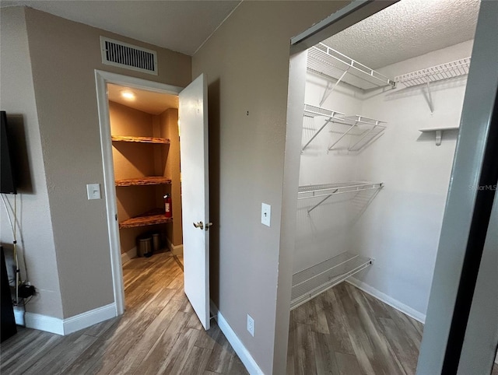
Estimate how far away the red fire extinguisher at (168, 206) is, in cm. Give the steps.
Edge pixels: (167, 193), (168, 217)
Physical span ≈ 35.2 cm
Span in pixels = sqrt((168 - 167)^2 + (217 - 193)^2) = 24 px
Focal length ≈ 200 px
Distance from the camera = focal length * physical span / span in pixels = 200 * 35.2 / 24 = 293.3 cm
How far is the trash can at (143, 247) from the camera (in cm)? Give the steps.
Edge pixels: (144, 235), (144, 257)
Physical span ≈ 32.2 cm
Span in pixels = 257 - 235 = 22 px
Distance from the camera = focal length * physical span / span in pixels = 200 * 32.2 / 22 = 292.7 cm
